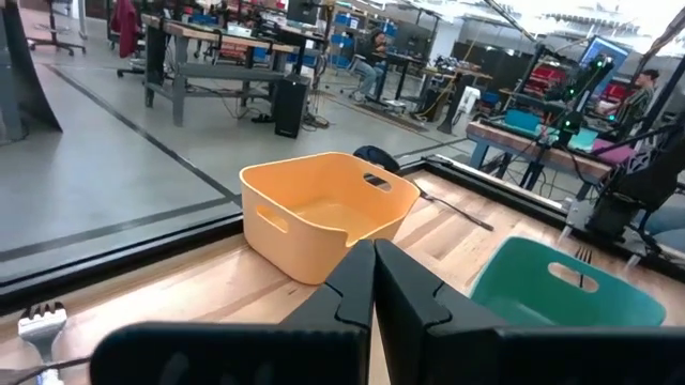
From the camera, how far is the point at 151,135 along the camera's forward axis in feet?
9.380

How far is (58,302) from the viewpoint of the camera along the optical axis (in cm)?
25.8

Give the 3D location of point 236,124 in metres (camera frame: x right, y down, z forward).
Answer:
(-1.145, -0.750, 3.646)

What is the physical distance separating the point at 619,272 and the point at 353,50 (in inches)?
182.61

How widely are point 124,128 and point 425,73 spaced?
3.533 meters

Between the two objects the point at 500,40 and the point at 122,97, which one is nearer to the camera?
the point at 122,97

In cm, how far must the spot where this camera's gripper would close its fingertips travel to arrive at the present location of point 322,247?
20.8

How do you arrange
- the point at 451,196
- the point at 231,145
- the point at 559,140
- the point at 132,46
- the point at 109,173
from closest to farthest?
the point at 451,196 → the point at 559,140 → the point at 109,173 → the point at 231,145 → the point at 132,46

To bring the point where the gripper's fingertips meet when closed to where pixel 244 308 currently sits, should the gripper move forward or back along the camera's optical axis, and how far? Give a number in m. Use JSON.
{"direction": "forward", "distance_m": 0.193}

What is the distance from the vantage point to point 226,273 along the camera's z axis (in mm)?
336

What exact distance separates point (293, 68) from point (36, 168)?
2.477 metres

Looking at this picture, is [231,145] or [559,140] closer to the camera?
[559,140]

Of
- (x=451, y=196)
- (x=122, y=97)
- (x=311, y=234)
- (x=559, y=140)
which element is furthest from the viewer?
(x=122, y=97)

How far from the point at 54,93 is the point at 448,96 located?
4.376 metres

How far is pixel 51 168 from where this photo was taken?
2.079 m

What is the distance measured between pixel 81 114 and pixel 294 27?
2147mm

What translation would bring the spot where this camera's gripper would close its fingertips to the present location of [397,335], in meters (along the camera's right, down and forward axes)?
(0.002, 0.012, -0.033)

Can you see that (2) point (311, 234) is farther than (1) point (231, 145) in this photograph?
No

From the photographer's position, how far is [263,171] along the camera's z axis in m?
0.397

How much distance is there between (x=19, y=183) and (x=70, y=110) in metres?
1.396

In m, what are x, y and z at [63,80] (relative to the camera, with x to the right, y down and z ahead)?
(-2.953, -1.210, 3.604)

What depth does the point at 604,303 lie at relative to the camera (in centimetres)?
34.6

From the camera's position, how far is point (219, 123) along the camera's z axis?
11.683ft

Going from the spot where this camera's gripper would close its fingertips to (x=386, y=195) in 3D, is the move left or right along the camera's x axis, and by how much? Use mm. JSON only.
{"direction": "right", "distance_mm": 47}

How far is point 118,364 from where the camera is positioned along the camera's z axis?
3.5 cm

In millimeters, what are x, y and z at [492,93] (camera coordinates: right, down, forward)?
(1896, -1310, 4420)

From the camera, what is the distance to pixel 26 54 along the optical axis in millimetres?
2296
